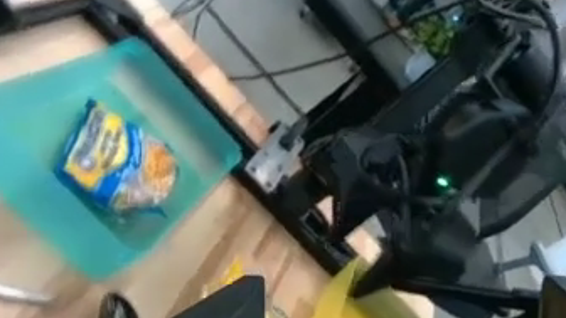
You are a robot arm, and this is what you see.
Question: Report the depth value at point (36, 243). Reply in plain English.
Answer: Roughly 50.2 centimetres from the viewpoint.

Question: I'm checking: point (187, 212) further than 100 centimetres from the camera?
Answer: no

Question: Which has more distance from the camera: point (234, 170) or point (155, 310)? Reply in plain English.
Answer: The farther one is point (234, 170).

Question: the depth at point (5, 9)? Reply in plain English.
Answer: Maybe 60.5 centimetres.

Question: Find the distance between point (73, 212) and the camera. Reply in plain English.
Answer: Around 48.2 centimetres.

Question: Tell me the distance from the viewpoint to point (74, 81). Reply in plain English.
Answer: It's about 61.7 centimetres away.

